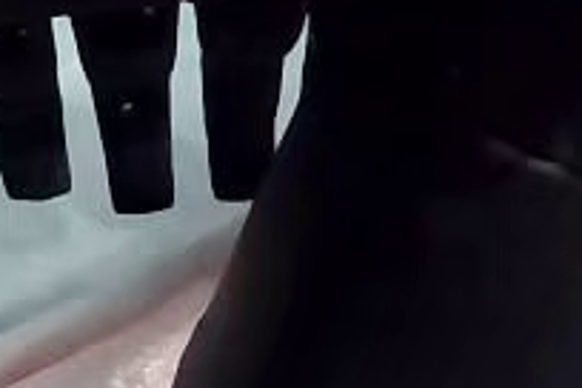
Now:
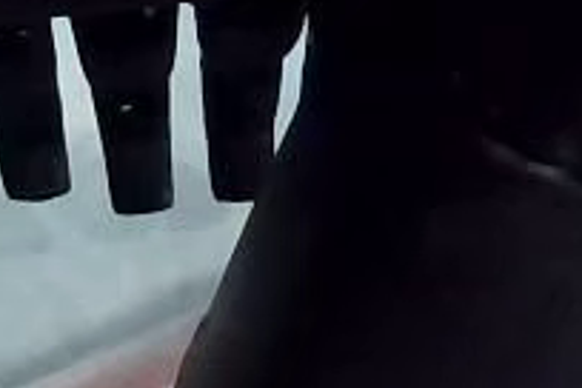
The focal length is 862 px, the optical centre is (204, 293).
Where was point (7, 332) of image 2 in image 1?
out of view
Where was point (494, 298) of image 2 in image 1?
on the gripper
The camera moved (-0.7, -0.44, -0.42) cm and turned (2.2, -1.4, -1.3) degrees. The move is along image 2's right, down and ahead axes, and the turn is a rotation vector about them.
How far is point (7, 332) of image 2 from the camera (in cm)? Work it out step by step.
Same point in image 1: out of view, so can't triangulate
Depth by eye ≈ 25.9 cm
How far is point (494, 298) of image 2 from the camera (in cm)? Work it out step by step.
Same point in image 1: it moves with the camera, so can't triangulate
Depth by eye ≈ 5.3 cm
